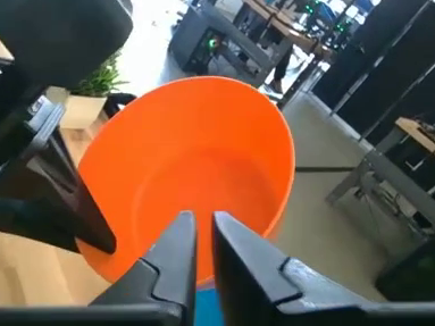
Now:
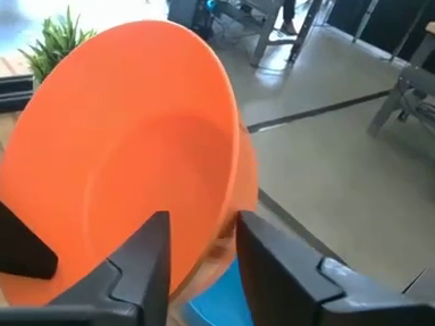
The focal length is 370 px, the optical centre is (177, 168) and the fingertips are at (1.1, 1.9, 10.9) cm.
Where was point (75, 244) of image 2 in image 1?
[125, 237]
